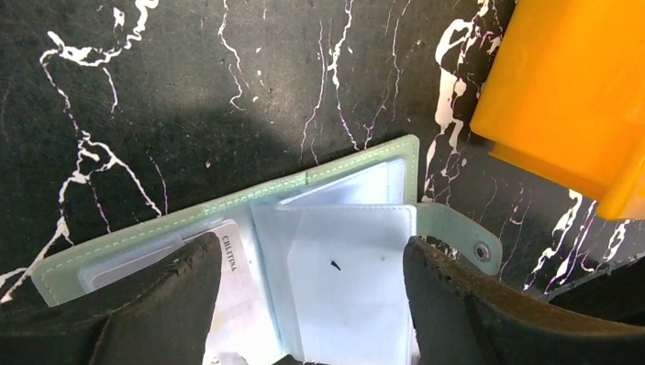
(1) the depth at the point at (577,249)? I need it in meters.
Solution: 0.335
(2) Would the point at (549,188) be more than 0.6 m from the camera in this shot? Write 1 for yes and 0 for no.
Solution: 0
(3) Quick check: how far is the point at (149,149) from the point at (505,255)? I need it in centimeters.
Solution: 24.6
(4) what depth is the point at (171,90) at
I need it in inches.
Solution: 5.0
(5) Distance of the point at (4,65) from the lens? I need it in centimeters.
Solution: 10.5
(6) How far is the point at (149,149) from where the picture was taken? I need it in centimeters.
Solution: 13.3
